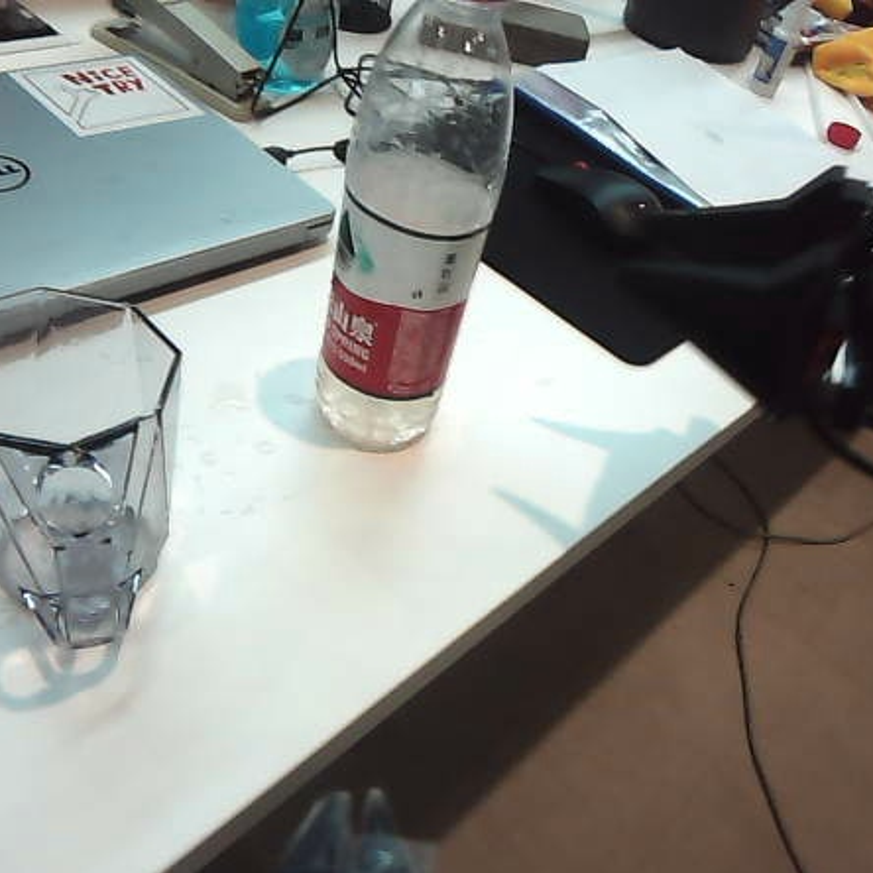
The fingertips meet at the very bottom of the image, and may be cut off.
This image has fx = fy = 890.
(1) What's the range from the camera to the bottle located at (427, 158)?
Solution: ~12.8in
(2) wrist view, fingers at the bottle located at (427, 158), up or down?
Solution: up
